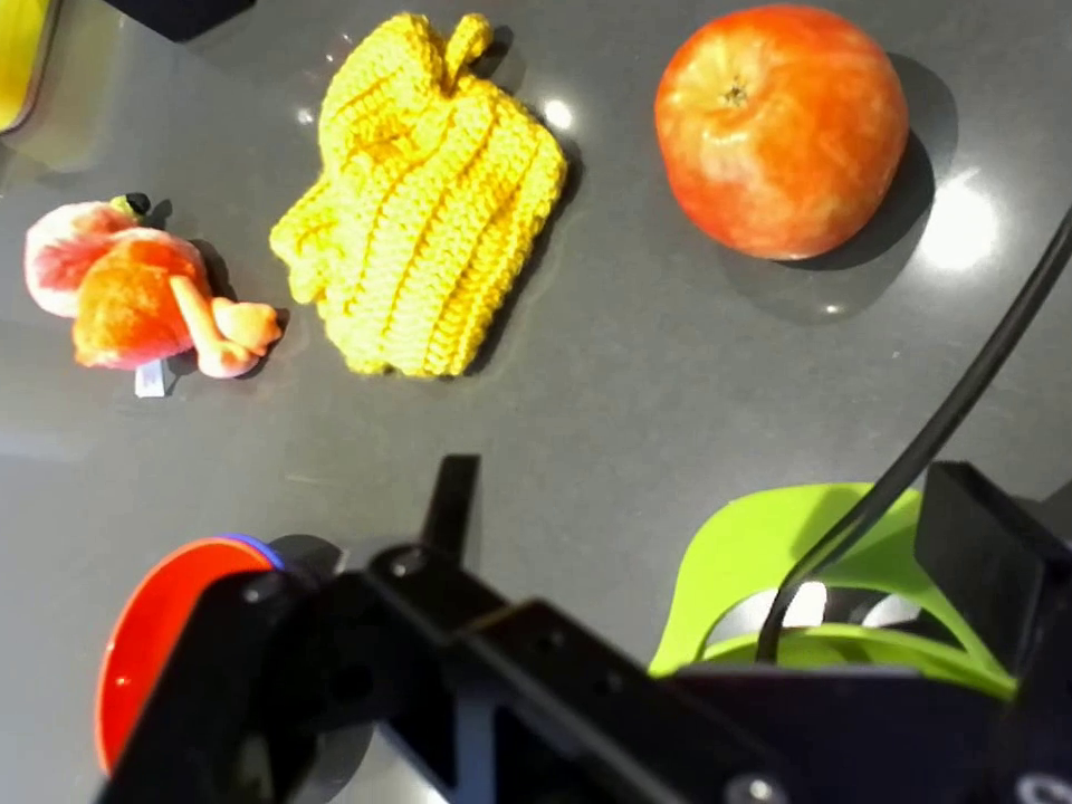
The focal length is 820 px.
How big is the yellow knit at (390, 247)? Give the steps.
True size ≈ 16.5 cm
Edge pixels: (338, 350), (477, 77)
Size in pixels = sqrt((477 - 338)^2 + (350 - 77)^2) = 306 px
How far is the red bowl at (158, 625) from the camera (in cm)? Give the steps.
True size ≈ 11.6 cm
Edge pixels: (95, 713), (241, 536)
Size in pixels = sqrt((241 - 95)^2 + (713 - 536)^2) = 229 px
Depth = focal length * true size / size in pixels = 820 * 11.6 / 229 = 41.5 cm
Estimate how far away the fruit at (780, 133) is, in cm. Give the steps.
True size ≈ 8.6 cm
Edge pixels: (663, 162), (906, 102)
Size in pixels = sqrt((906 - 663)^2 + (162 - 102)^2) = 250 px
Depth = focal length * true size / size in pixels = 820 * 8.6 / 250 = 28.2 cm
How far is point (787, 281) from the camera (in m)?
0.341
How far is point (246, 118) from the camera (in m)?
0.579
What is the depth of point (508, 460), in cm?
40.1
